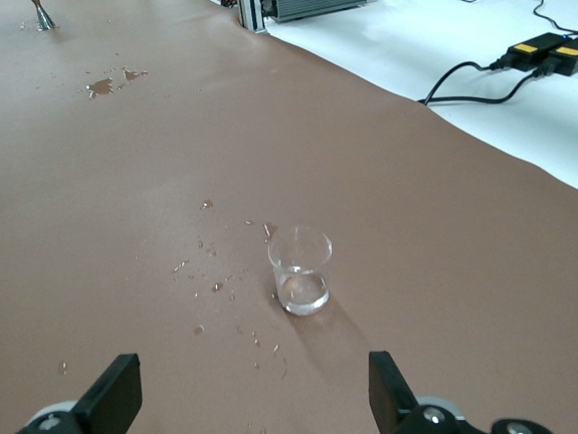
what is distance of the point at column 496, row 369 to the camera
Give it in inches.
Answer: 11.1 inches, roughly.
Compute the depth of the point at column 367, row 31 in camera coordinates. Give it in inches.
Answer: About 33.5 inches from the camera.
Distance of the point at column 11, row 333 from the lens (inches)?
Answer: Roughly 13.3 inches from the viewpoint.
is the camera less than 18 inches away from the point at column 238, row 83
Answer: No.
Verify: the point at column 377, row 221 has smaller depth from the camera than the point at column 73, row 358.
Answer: No.
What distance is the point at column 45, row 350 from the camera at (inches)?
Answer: 12.7 inches.
